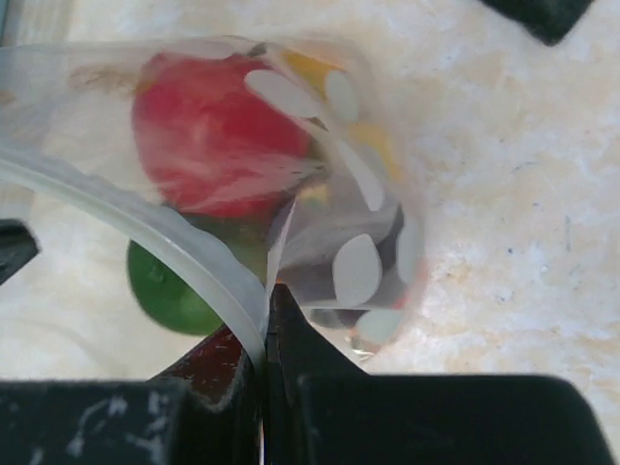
**How far back from the lens is the point at (560,316)?**
13.4 inches

**Camera distance of the point at (95,258)?**
14.1 inches

**Estimate the camera's range to the point at (334,32).**
12.8 inches

**Need the farther of the point at (137,368) and the point at (580,50) from the camera.**
The point at (137,368)

**How far away from the viewer does the point at (586,224) sit?**
13.0 inches

**What's the z-distance of the point at (595,200) from the camera?**
12.9 inches

